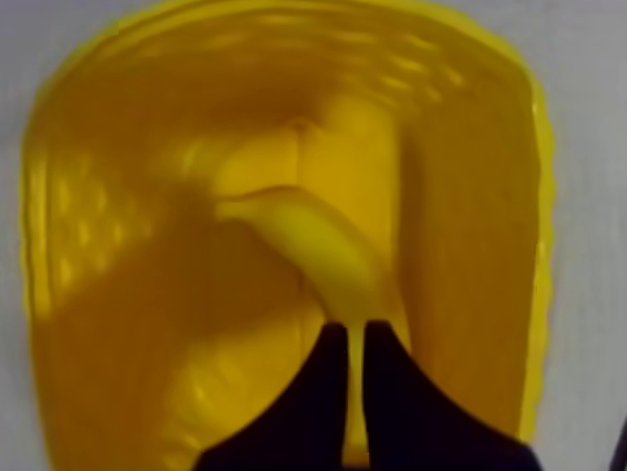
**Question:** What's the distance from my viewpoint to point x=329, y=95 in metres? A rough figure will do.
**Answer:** roughly 0.24 m

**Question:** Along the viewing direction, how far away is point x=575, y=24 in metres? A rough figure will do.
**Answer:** roughly 0.26 m

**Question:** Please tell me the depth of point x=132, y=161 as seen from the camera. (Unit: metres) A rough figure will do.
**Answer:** roughly 0.25 m

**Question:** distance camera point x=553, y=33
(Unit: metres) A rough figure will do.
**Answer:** roughly 0.26 m

